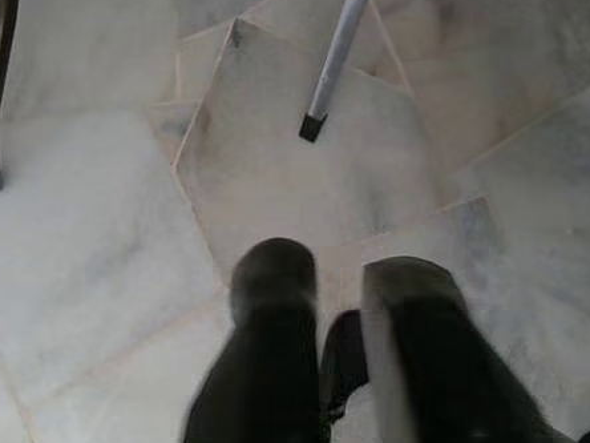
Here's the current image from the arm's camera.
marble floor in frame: Yes
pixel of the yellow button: No yellow button visible
